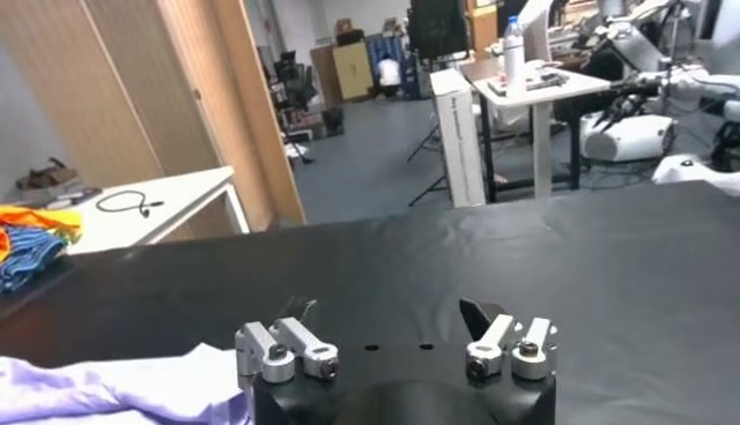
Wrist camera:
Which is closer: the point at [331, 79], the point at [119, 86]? The point at [119, 86].
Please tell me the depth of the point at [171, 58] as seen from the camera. 1.90 m.
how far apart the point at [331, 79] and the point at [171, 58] 5.58 m.
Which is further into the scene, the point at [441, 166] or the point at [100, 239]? The point at [441, 166].
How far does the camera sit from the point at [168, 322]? 0.55 m.
